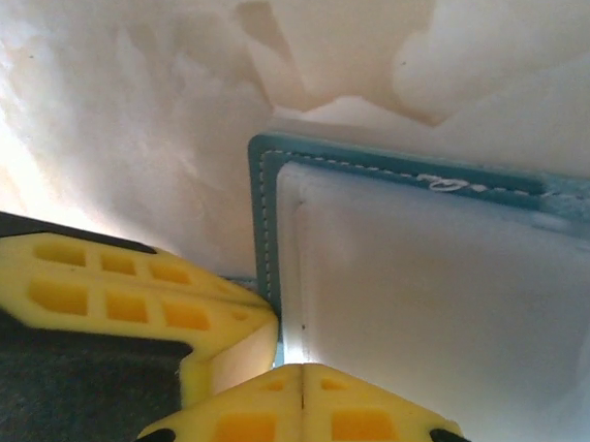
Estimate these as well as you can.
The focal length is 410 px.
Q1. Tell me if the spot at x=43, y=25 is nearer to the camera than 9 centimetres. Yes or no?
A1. No

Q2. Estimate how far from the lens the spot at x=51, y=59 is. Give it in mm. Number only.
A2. 127

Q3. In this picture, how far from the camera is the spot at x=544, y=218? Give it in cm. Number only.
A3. 6.1

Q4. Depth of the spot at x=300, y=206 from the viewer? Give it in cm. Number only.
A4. 8.6

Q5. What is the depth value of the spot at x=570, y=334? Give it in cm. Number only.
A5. 6.2

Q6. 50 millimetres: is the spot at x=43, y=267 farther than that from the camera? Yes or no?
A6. Yes

